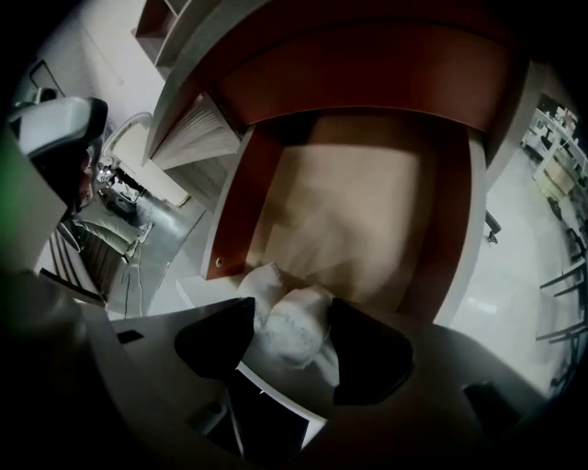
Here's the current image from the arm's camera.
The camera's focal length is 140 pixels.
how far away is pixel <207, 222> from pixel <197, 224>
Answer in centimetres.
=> approximately 5.6 cm
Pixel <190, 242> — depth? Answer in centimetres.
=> approximately 69.1 cm
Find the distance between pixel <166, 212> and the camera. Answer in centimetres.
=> approximately 98.9 cm
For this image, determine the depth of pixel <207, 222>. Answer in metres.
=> approximately 0.745 m
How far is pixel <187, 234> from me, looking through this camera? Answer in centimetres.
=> approximately 68.1 cm
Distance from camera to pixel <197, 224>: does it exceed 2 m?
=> no
